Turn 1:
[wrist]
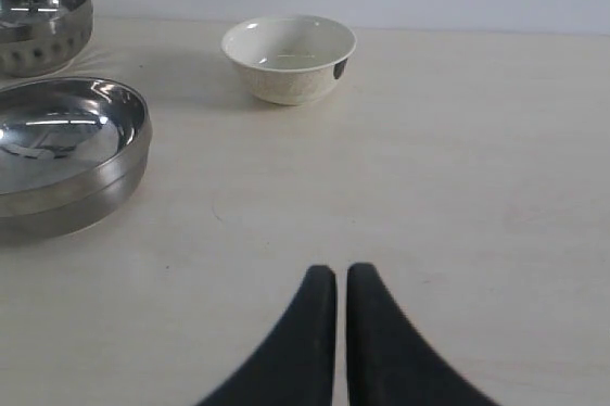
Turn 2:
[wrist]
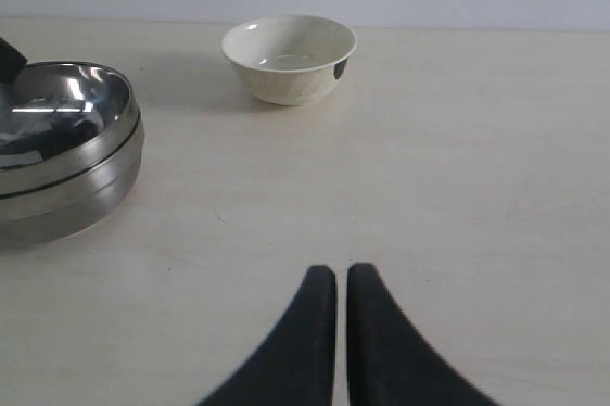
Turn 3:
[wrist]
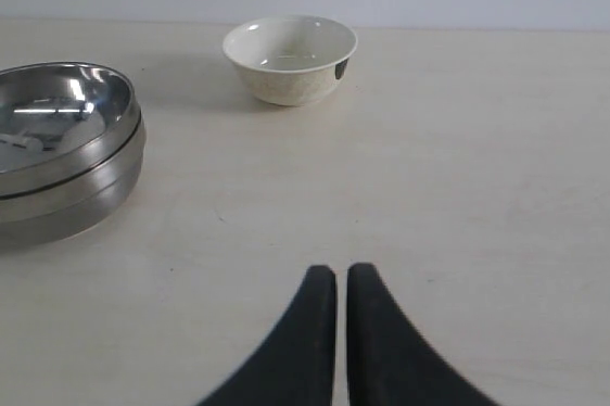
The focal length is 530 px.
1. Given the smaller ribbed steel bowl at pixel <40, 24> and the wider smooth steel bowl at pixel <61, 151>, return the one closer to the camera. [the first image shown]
the wider smooth steel bowl
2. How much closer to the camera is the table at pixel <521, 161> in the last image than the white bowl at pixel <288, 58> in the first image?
124 mm
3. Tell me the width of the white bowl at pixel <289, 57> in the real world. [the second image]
107 mm
